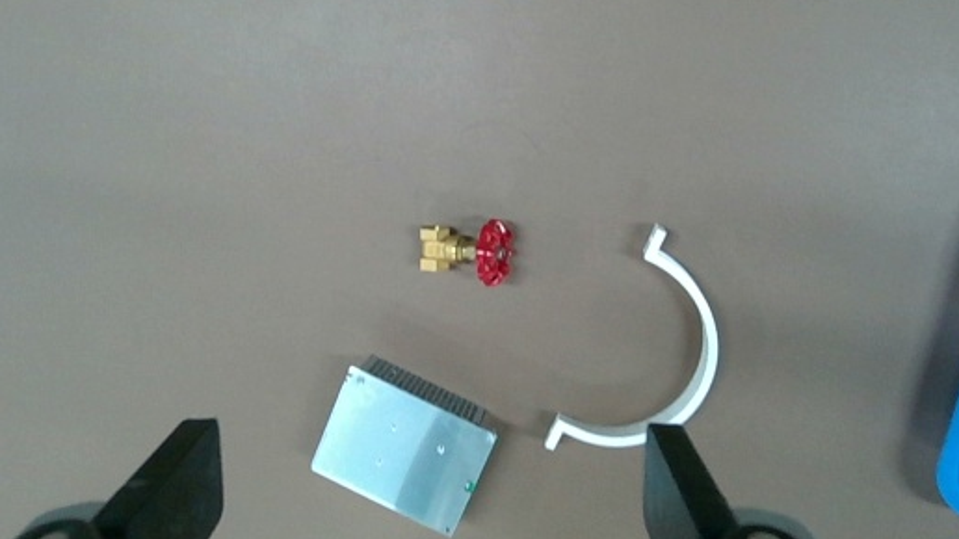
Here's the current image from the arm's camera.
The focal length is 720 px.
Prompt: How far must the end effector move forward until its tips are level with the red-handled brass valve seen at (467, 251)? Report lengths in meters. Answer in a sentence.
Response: Projected onto the approach axis, the distance from the fingertips to the red-handled brass valve seen at (467, 251) comes to 0.406 m.

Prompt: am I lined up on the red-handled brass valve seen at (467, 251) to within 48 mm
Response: yes

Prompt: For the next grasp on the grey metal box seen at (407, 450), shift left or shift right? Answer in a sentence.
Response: Relative to my fingers, the grey metal box seen at (407, 450) is on my left.

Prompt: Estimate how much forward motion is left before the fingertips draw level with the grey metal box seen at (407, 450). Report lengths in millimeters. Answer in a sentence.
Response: In the gripper's forward direction, the gap from the tips to the grey metal box seen at (407, 450) measures 401 mm.

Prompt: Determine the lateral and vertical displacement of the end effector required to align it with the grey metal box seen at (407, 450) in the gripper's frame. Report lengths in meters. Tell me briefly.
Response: Shift 0.047 m to the left and 0.184 m down.

